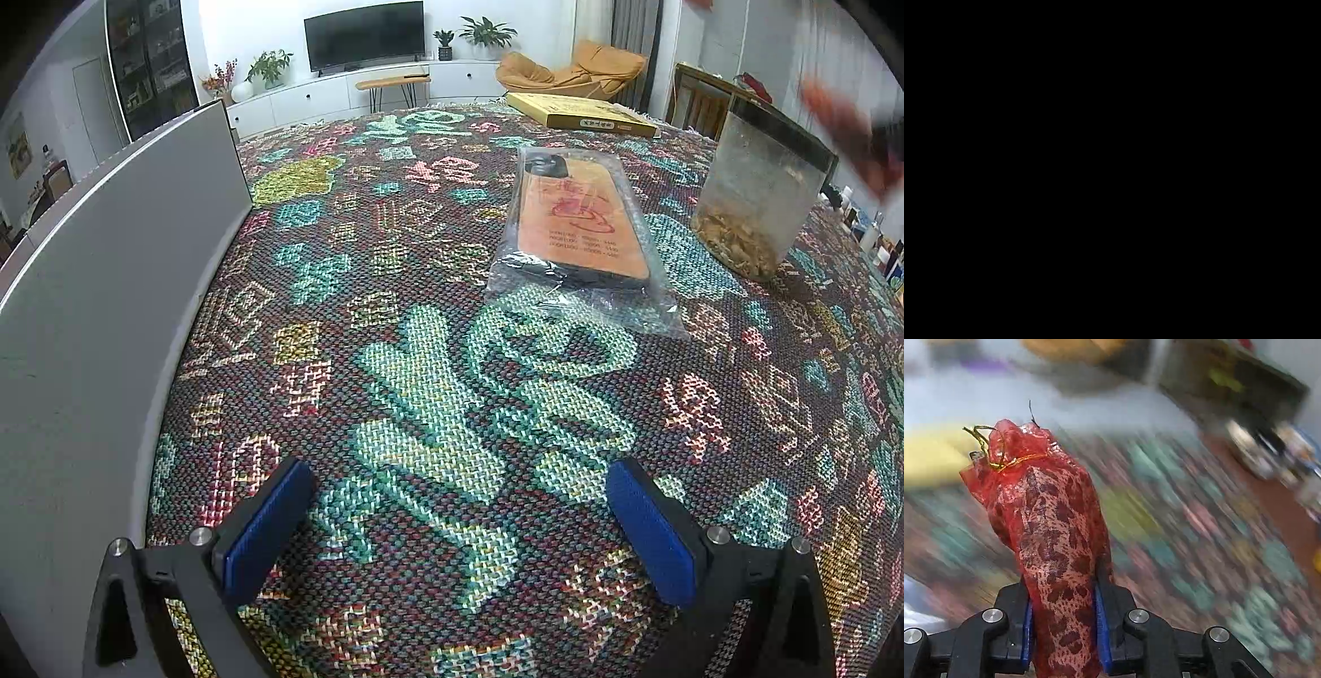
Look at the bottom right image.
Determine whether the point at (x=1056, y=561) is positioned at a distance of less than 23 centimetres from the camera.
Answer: Yes
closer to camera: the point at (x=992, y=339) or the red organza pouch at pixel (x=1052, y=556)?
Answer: The red organza pouch at pixel (x=1052, y=556)
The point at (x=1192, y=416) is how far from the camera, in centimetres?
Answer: 221.9 centimetres
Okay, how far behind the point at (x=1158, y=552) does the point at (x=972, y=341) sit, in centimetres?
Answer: 156.8 centimetres
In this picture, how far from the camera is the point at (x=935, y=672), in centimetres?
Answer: 5.4 centimetres
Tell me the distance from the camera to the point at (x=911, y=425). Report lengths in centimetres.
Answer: 131.1 centimetres
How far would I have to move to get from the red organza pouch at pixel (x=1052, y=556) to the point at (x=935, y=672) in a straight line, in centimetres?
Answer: 5.7 centimetres
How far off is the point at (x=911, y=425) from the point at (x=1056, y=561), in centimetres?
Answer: 183.5 centimetres
